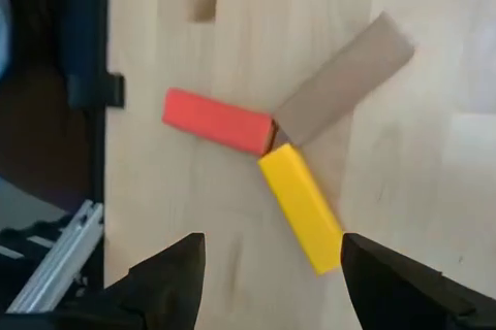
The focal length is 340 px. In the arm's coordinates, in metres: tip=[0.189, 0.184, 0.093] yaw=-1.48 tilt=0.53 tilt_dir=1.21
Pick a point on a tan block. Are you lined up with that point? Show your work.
Tan block: at (342, 77)
Going straight down, the gripper lands at: (340, 200)
Gap right in the picture ≈ 0.000 m
Gap up in the picture ≈ 0.066 m
Picture right, in the arm's axes = (cos(yaw), sin(yaw)) = (cos(-1.48), sin(-1.48)) = (0.091, -0.996)
Picture up, in the arm's axes = (-sin(yaw), cos(yaw)) = (0.996, 0.091)
Move = gap right · picture right + gap up · picture up = 0.000 · (0.091, -0.996) + 0.066 · (0.996, 0.091) = (0.066, 0.006) m
Goal = tip + move = (0.189, 0.184) + (0.066, 0.006) = (0.255, 0.190) m
Distance to move = √(0.066² + 0.006²) = 0.066 m
Lined up (within 0.02 m)? 0.066 ≥ 0.02, so no
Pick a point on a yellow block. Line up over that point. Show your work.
Yellow block: at (301, 222)
Going straight down, the gripper lands at: (340, 200)
Gap right in the picture ≈ -0.018 m
Gap up in the picture ≈ -0.012 m
Picture right, in the arm's axes = (cos(yaw), sin(yaw)) = (cos(-1.48), sin(-1.48)) = (0.091, -0.996)
Picture up, in the arm's axes = (-sin(yaw), cos(yaw)) = (0.996, 0.091)
Move = gap right · picture right + gap up · picture up = -0.018 · (0.091, -0.996) + (-0.012) · (0.996, 0.091) = (-0.014, 0.017) m
Goal = tip + move = (0.189, 0.184) + (-0.014, 0.017) = (0.175, 0.201) m
Distance to move = √((-0.014)² + 0.017²) = 0.022 m
Lined up before moving (within 0.02 m)? 0.022 ≥ 0.02, so no
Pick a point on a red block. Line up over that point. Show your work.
Red block: at (218, 121)
Going straight down, the gripper lands at: (340, 200)
Gap right in the picture ≈ -0.072 m
Gap up in the picture ≈ 0.045 m
Picture right, in the arm's axes = (cos(yaw), sin(yaw)) = (cos(-1.48), sin(-1.48)) = (0.091, -0.996)
Picture up, in the arm's axes = (-sin(yaw), cos(yaw)) = (0.996, 0.091)
Move = gap right · picture right + gap up · picture up = -0.072 · (0.091, -0.996) + 0.045 · (0.996, 0.091) = (0.038, 0.076) m
Goal = tip + move = (0.189, 0.184) + (0.038, 0.076) = (0.227, 0.260) m
Distance to move = √(0.038² + 0.076²) = 0.085 m
Lined up before moving (within 0.02 m)? 0.085 ≥ 0.02, so no
